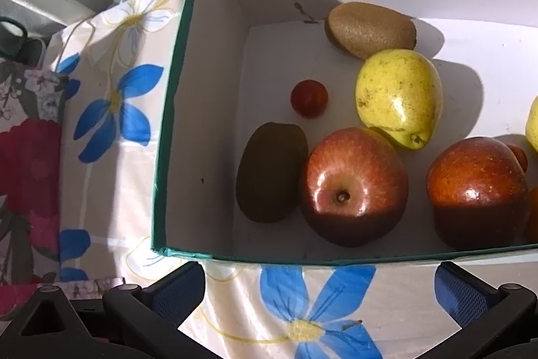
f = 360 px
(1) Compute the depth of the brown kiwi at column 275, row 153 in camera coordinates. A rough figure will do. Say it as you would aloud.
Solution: Twenty-two centimetres.
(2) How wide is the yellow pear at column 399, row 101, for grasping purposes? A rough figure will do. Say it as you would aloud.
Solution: Six centimetres.
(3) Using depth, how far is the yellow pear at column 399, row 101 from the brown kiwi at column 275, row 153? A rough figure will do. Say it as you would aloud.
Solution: Eight centimetres.
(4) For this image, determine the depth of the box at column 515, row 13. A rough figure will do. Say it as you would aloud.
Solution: Twenty-six centimetres.
